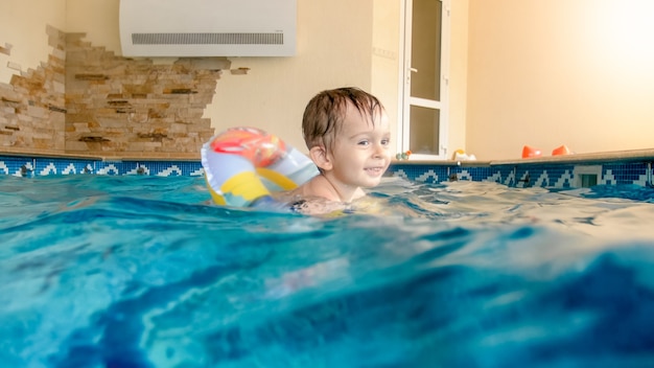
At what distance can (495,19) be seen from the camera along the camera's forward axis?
26.3ft

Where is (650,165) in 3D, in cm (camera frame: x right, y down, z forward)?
(182, -10, 284)

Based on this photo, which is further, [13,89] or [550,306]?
[13,89]

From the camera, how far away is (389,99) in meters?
6.80

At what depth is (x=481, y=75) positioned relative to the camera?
8172mm

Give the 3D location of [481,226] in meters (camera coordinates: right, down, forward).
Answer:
(0.34, 0.09, 1.11)

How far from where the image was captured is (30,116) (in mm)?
6191

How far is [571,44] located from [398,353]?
786cm

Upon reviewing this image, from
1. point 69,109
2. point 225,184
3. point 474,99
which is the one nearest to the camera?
point 225,184

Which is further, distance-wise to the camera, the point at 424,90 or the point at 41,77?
the point at 424,90

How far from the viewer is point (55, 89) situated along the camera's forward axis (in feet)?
22.2

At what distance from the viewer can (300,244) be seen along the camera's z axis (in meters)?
1.02

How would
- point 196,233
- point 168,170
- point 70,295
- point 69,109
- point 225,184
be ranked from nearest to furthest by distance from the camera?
1. point 70,295
2. point 196,233
3. point 225,184
4. point 168,170
5. point 69,109

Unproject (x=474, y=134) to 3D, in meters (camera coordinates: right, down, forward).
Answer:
(2.41, -0.81, 8.23)

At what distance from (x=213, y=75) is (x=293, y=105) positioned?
1154 mm

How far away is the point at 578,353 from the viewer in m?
0.57

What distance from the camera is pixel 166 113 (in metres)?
6.83

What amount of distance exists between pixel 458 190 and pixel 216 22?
412 cm

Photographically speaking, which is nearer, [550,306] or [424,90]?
[550,306]

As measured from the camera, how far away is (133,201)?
1.48 m

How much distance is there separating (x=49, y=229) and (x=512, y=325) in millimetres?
1046

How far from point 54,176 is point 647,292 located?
4.89 m

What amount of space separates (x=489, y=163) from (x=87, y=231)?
4432 millimetres
